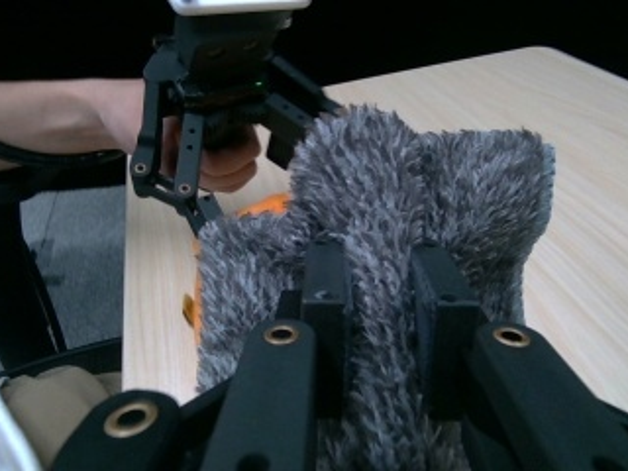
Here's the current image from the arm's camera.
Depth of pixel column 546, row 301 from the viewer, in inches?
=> 10.9in
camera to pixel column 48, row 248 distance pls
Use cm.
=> 141.9cm
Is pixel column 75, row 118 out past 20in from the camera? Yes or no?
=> No
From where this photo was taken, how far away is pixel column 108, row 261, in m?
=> 1.341m
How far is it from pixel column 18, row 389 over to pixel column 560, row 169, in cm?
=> 50.3cm
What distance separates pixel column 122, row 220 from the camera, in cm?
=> 148.8cm
